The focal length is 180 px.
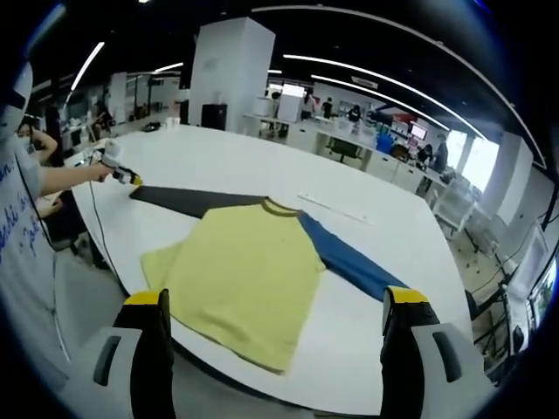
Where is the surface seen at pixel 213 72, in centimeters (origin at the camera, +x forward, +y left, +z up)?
(231.5, 103.8, 228.5)

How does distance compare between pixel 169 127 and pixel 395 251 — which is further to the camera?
pixel 169 127

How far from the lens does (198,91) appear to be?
256.1 cm

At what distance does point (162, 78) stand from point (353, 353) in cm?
751.4

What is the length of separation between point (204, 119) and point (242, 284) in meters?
2.890

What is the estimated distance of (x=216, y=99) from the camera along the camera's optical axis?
2.550 m

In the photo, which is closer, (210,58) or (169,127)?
(169,127)

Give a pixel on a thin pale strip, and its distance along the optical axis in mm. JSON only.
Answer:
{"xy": [332, 209], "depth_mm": 617}

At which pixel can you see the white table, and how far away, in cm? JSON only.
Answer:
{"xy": [227, 157], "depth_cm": 85.7}

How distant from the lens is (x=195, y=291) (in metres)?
0.293

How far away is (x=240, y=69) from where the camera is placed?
2.260m

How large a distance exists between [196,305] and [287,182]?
56.8cm

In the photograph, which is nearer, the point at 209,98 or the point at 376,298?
the point at 376,298

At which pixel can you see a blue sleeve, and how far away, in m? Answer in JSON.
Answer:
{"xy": [349, 262], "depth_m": 0.415}

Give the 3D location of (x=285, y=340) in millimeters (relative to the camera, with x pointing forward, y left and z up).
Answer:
(248, -15, -214)

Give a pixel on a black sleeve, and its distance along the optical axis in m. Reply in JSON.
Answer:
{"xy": [188, 199], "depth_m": 0.528}

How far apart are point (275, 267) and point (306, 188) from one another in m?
0.410

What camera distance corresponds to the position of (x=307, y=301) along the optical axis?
319 millimetres

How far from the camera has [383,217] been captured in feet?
2.091

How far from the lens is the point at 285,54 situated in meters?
3.872

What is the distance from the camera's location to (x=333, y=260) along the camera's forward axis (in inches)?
16.24

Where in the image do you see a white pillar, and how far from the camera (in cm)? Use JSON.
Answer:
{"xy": [227, 70], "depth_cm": 223.7}
